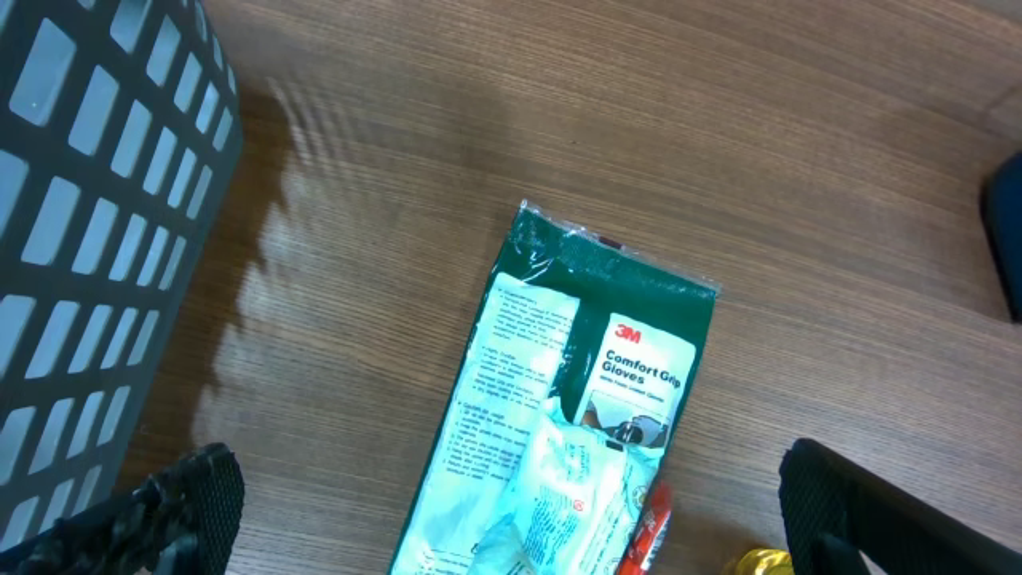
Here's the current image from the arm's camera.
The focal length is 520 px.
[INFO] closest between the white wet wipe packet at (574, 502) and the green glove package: The white wet wipe packet.
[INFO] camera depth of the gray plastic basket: 0.174 m.
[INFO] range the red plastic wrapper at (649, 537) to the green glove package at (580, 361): 0.099 m.
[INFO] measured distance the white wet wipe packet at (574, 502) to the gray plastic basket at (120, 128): 0.244 m.
